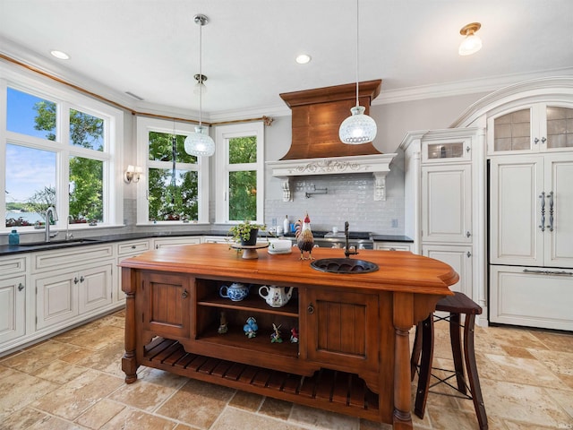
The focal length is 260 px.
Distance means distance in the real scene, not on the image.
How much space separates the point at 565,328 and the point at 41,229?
19.1ft

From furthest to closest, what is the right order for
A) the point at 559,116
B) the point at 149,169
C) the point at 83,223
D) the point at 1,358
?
the point at 149,169, the point at 83,223, the point at 559,116, the point at 1,358

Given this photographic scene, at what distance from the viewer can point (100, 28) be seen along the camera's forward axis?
2465 millimetres

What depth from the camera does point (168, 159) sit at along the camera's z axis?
4426 mm

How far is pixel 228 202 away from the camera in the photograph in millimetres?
4641

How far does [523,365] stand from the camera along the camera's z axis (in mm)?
2094

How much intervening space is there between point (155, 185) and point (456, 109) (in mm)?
4721

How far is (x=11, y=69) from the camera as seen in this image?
2709 mm

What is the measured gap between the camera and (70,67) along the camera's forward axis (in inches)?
123

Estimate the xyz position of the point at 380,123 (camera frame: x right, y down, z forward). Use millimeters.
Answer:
(1399, -1372, 3842)

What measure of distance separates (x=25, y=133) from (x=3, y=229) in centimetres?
109

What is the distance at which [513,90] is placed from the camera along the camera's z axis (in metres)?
2.69

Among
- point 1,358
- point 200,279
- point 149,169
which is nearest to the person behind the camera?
point 200,279

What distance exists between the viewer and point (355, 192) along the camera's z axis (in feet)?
12.8

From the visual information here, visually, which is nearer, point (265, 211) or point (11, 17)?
point (11, 17)

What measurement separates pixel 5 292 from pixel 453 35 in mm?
4712

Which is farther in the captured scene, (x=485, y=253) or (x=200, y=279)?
(x=485, y=253)

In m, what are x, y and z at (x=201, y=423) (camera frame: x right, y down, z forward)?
(-0.50, 1.23, 1.52)

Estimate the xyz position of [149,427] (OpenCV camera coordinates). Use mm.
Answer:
(-795, 1230, 1486)

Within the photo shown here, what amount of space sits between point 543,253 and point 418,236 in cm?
118

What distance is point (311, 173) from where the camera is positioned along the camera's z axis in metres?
3.62

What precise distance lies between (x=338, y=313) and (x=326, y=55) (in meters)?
2.73

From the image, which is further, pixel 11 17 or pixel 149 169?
pixel 149 169
